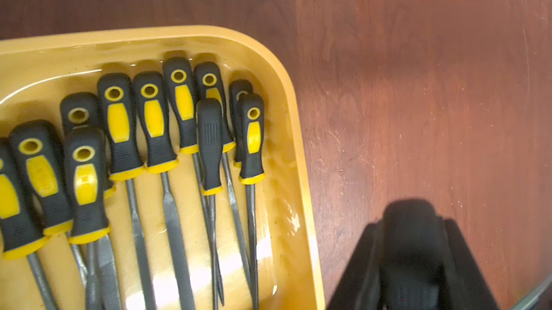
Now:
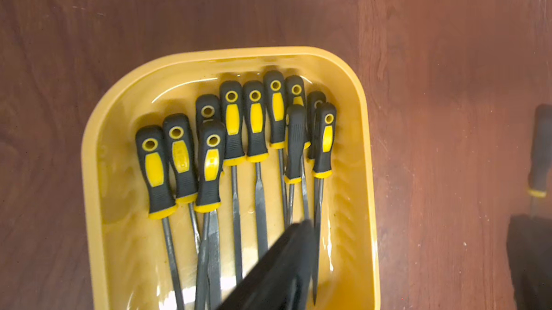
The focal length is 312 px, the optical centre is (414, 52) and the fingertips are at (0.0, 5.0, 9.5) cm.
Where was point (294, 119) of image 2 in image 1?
[204, 117]
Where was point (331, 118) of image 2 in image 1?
[257, 113]
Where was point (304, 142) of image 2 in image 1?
[223, 143]
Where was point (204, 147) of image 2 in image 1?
[72, 162]
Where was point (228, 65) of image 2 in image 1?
[113, 53]
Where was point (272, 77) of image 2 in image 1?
[172, 65]
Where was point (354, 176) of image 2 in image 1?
[290, 179]
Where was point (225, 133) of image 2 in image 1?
[107, 141]
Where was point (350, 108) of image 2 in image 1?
[278, 101]
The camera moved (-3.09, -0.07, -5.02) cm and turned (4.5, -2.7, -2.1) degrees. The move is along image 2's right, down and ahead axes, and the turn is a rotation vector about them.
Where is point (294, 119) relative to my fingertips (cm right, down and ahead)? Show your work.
Match in image 1: (204, 117)
Lens distortion: small
Without the rotation = (204, 117) rotated by (-4.5, 2.7, 2.1) degrees = (219, 133)
Disparity in x = 219 - 294 = -75 px
Pixels from centre = 219 - 414 = -195 px
Depth = (focal length · move right - pixels from centre · move ahead) / disparity = (312 · (-3.09) - (-195) · (-5.02)) / (-75) = (-964.08 - 978.9) / (-75) = -1942.98 / (-75) = 25.9 cm
Right of the camera ≈ -10.0 cm
Down from the camera ≈ 5.2 cm
From the fingertips = (right, down, depth) - fingertips = (-10.0, 5.2, 25.9) - (0.0, 5.0, 9.5) = (-10.0, 0.2, 16.4) cm
Between the fingers? no
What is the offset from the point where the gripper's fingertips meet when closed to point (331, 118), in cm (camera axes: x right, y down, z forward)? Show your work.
Match in image 1: (257, 113)
Lens distortion: small
Without the rotation = (257, 113) rotated by (-4.5, 2.7, 2.1) degrees = (270, 132)
Disparity in x = 270 - 331 = -61 px
Pixels from centre = 270 - 414 = -144 px
Depth = (focal length · move right - pixels from centre · move ahead) / disparity = (312 · (-3.09) - (-144) · (-5.02)) / (-61) = (-964.08 - 722.88) / (-61) = -1686.96 / (-61) = 27.7 cm
Right of the camera ≈ -7.3 cm
Down from the camera ≈ 5.5 cm
From the fingertips = (right, down, depth) - fingertips = (-7.3, 5.5, 27.7) - (0.0, 5.0, 9.5) = (-7.3, 0.5, 18.2) cm
Between the fingers? no
